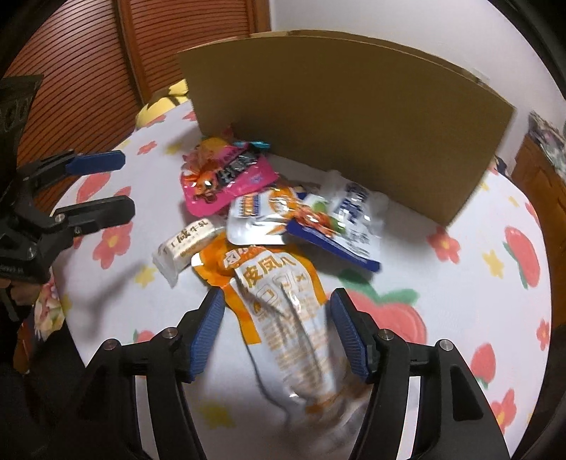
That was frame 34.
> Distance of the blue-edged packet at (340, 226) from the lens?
Approximately 13.5 cm
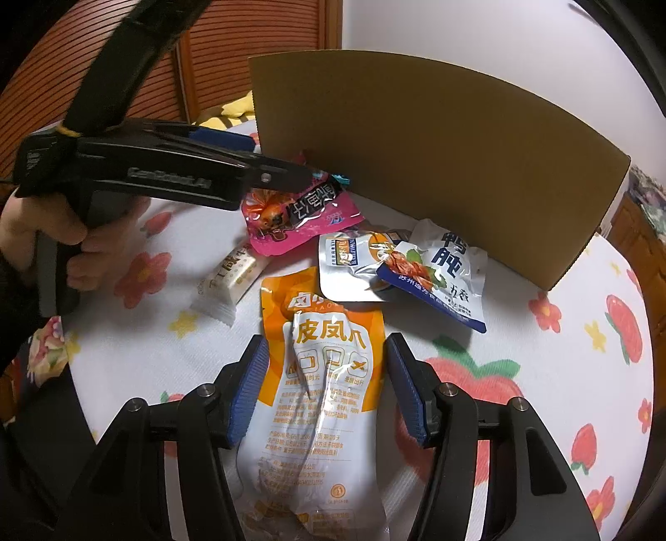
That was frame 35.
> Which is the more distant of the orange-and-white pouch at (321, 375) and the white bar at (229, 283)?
The white bar
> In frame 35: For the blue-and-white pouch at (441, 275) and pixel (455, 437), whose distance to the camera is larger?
The blue-and-white pouch at (441, 275)
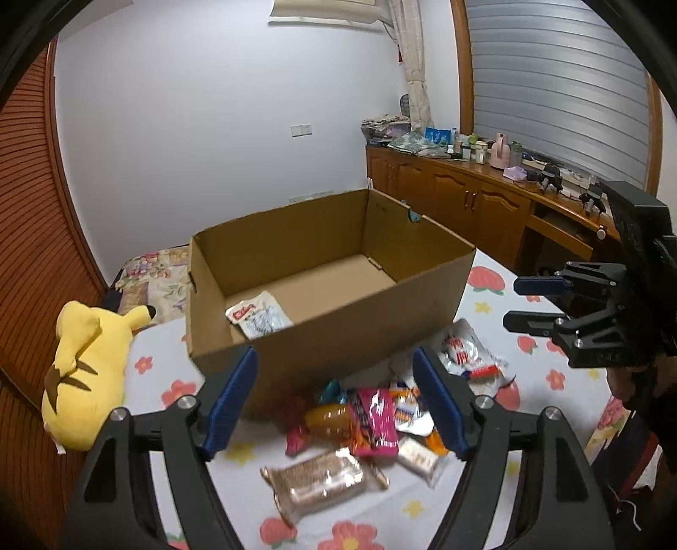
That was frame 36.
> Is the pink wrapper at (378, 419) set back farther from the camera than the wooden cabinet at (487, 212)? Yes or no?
No
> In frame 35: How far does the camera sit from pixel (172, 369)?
Approximately 11.4 cm
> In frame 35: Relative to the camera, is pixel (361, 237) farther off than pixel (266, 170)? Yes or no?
Yes
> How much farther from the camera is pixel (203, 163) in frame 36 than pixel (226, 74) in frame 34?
144.8 cm
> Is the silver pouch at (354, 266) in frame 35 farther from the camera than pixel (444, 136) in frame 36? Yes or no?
No
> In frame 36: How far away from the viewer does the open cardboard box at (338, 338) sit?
Approximately 22.9 cm
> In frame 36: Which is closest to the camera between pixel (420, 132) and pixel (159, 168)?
Pixel (159, 168)
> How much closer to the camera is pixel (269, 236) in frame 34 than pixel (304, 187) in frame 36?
196.6 cm
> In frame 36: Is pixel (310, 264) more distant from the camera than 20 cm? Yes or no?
Yes
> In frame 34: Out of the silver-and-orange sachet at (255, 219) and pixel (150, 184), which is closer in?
The silver-and-orange sachet at (255, 219)
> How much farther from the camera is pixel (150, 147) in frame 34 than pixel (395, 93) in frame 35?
13.7 cm
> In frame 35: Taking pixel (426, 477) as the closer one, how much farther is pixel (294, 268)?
Approximately 7.9 cm
